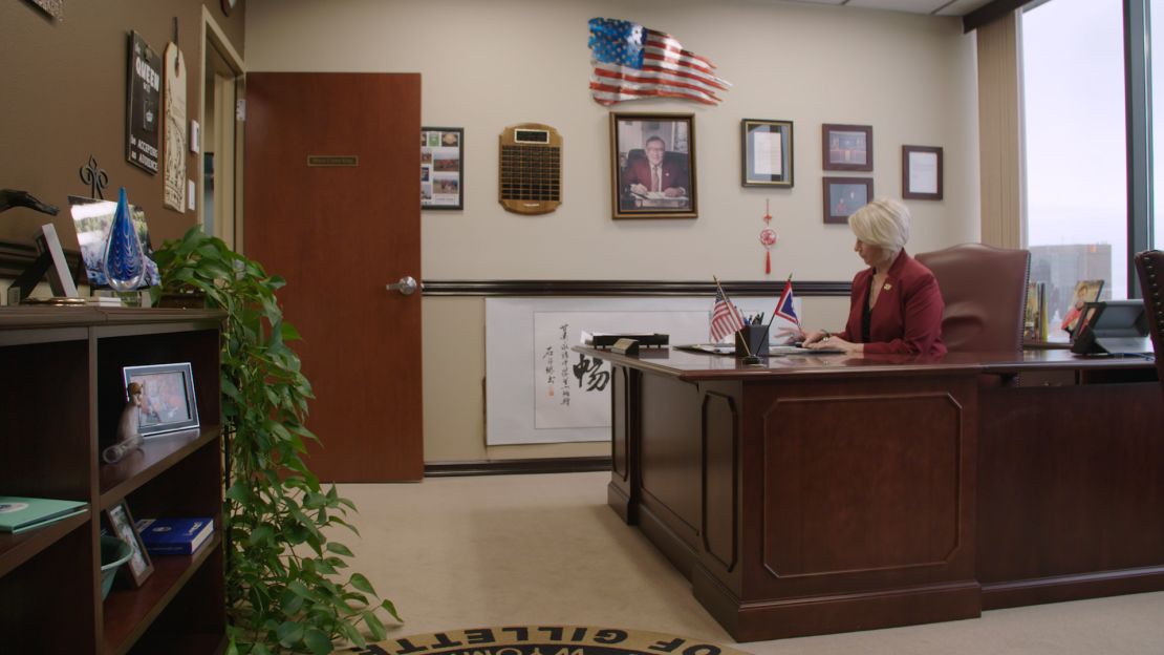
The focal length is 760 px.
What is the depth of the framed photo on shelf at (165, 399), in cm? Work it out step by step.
Edges: (156, 364), (166, 433)
Real size ≈ 15.7 cm
Size in pixels = sqrt((166 - 156)^2 + (433 - 364)^2) = 70 px
Distance = focal length * real size / size in pixels = 760 * 15.7 / 70 = 170.5 cm
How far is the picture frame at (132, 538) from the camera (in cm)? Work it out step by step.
Edges: (111, 505), (145, 581)
Real size ≈ 16.1 cm
Size in pixels = sqrt((145 - 111)^2 + (581 - 505)^2) = 83 px
Distance = focal length * real size / size in pixels = 760 * 16.1 / 83 = 147.4 cm
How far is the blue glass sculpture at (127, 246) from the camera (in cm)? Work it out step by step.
Edges: (124, 187), (124, 291)
Real size ≈ 21.6 cm
Size in pixels = 291 - 187 = 104 px
Distance = focal length * real size / size in pixels = 760 * 21.6 / 104 = 157.8 cm
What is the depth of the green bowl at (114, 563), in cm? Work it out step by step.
Edges: (106, 534), (106, 599)
Real size ≈ 11.6 cm
Size in pixels = 599 - 534 = 65 px
Distance = focal length * real size / size in pixels = 760 * 11.6 / 65 = 135.6 cm
